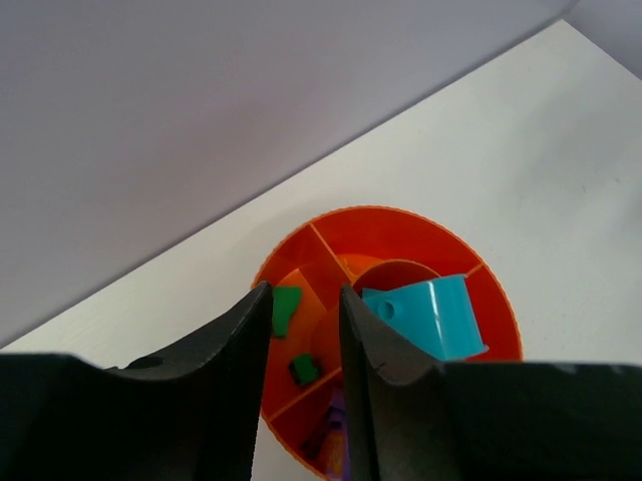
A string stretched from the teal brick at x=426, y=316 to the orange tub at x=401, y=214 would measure 8.9 centimeters.
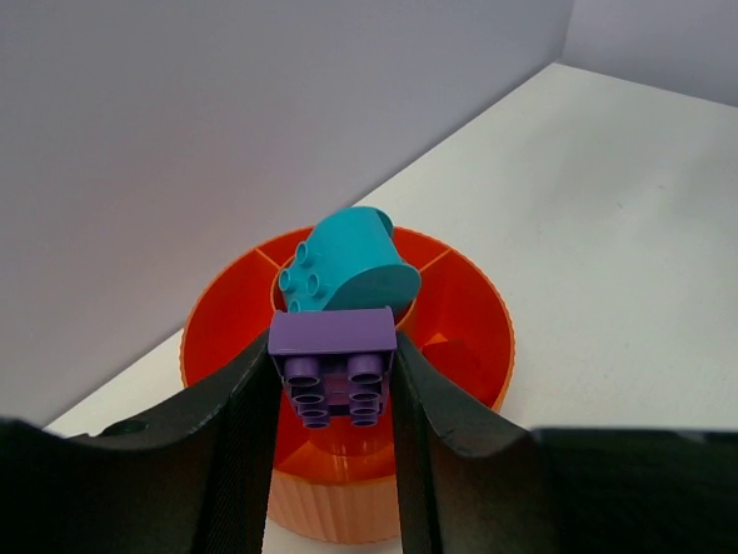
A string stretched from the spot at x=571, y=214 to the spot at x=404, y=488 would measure 37.9 centimeters.
